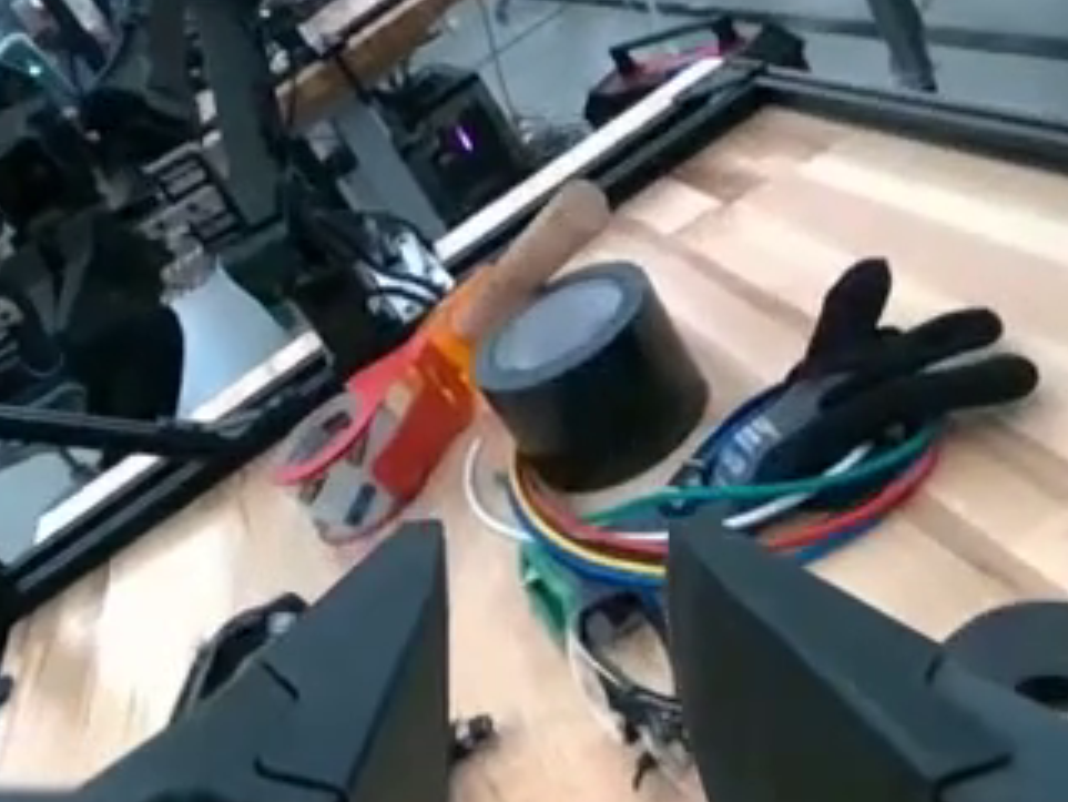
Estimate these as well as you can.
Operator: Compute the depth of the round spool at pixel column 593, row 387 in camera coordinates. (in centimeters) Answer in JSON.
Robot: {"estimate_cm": 52.8}
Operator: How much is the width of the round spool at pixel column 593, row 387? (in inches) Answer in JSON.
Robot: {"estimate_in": 3.8}
